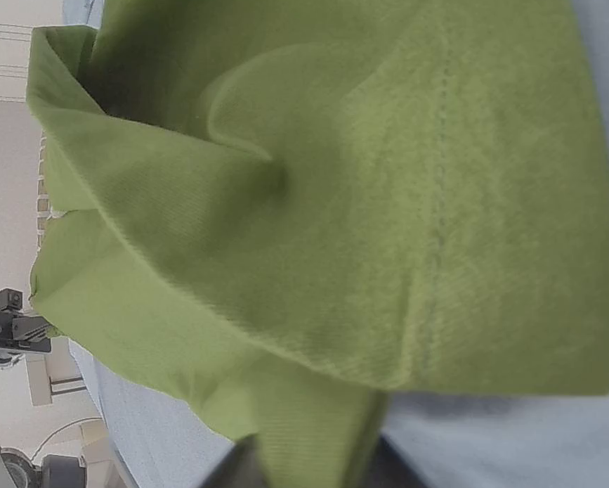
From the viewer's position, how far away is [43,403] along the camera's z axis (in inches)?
100.61

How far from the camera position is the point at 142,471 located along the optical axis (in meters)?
0.326

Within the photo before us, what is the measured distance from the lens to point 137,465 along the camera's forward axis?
0.339 m

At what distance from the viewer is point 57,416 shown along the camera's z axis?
2.633m

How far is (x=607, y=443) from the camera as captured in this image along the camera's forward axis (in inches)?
1.85

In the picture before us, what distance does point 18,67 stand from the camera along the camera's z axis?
5.206 feet

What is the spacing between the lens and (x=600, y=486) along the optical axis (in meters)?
0.047

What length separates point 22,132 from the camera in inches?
82.43

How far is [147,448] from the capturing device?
29.5 centimetres
